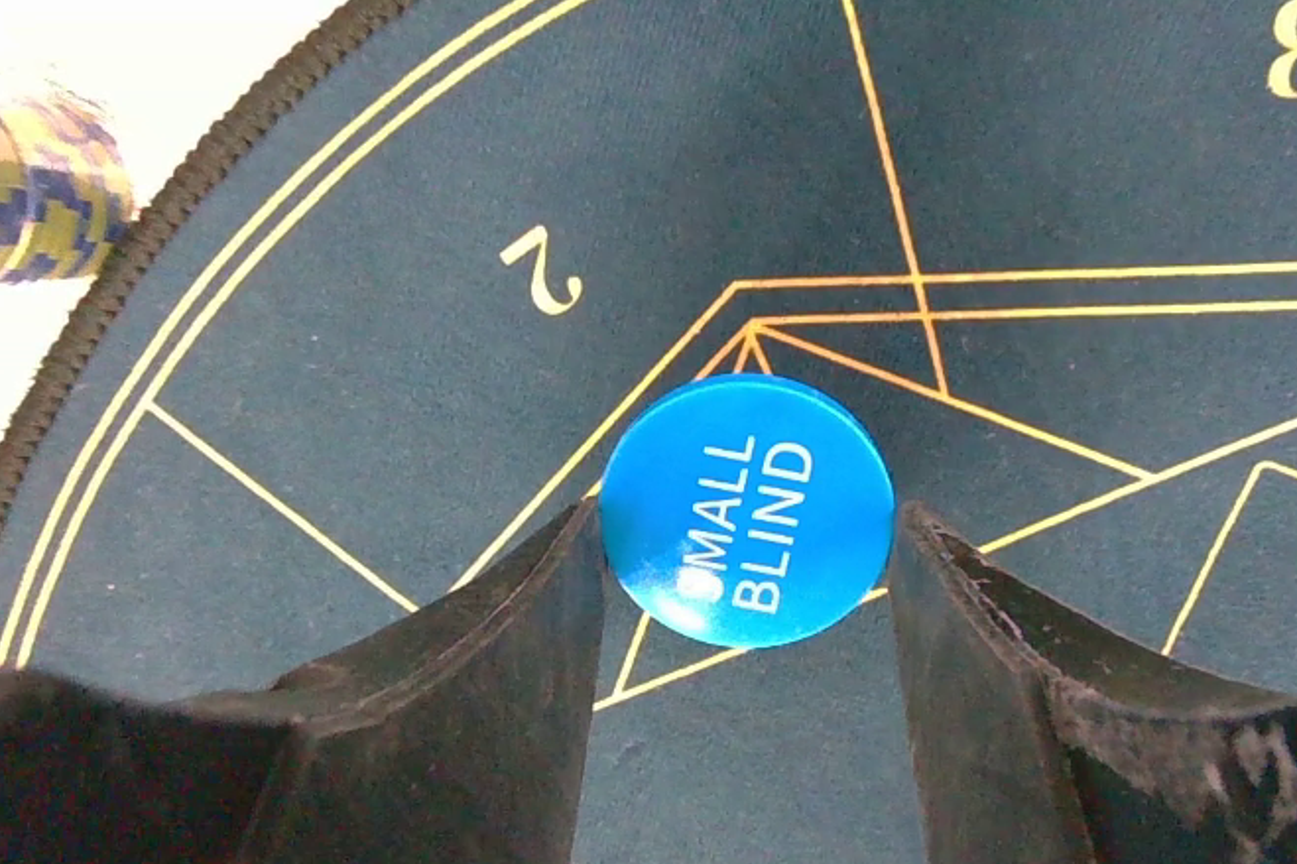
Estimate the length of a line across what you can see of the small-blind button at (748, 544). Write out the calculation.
Real size ~ 4.9 cm
Edge pixels: (748, 374), (748, 650)
Apparent size = 650 - 374 = 276 px
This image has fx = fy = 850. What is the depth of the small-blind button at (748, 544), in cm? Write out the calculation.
Depth = focal length * real size / apparent size = 850 * 4.9 / 276 = 15.1 cm
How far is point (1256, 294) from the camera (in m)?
0.159
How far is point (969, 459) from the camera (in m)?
0.168
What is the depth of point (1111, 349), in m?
0.163
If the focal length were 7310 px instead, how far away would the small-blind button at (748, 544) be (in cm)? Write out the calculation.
Depth = focal length * real size / apparent size = 7310 * 4.9 / 276 = 129.8 cm
